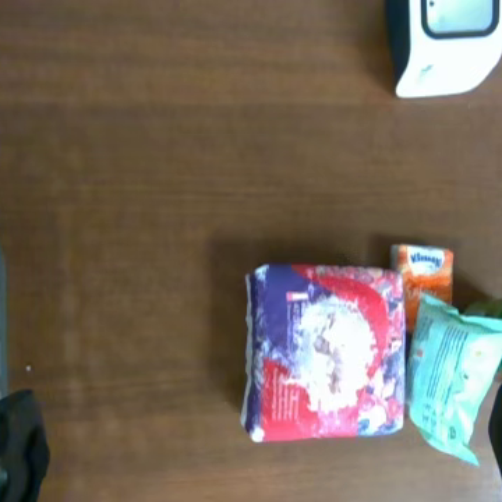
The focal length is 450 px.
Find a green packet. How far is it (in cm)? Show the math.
Position in the image: (459, 342)
Edge pixels: (433, 446), (465, 317)
Size in pixels = √((465 − 433)² + (446 − 317)²) = 133 px
Actual size ≈ 11.2 cm
Depth = focal length × actual size ÷ size in pixels = 450 × 11.2 ÷ 133 = 37.9 cm
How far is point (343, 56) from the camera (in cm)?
44.7
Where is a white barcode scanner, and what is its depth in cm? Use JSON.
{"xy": [446, 32], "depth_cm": 38.8}
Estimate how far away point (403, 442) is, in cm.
40.5
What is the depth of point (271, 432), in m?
0.340
